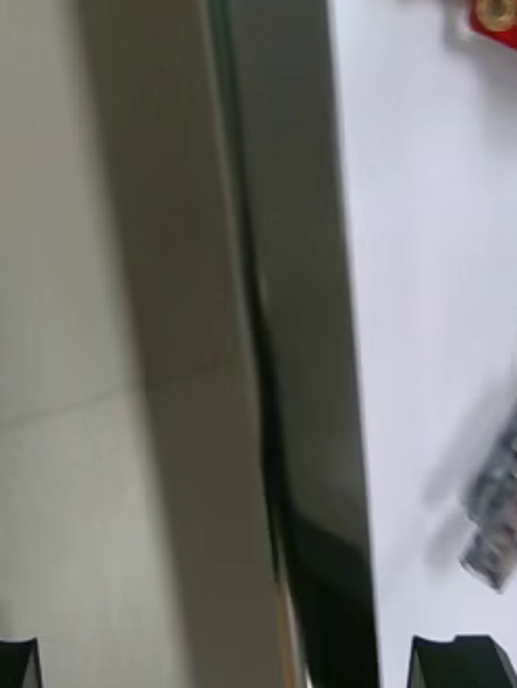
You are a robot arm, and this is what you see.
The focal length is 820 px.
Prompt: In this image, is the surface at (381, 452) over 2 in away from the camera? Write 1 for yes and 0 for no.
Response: 1

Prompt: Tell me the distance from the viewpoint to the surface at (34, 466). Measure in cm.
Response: 11.1 cm

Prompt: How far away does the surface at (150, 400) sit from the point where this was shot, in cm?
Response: 11.5 cm

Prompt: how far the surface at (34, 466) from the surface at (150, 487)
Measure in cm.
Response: 1.8 cm

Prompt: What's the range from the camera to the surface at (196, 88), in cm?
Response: 10.2 cm

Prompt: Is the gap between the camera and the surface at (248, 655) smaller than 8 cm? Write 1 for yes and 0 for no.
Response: 0

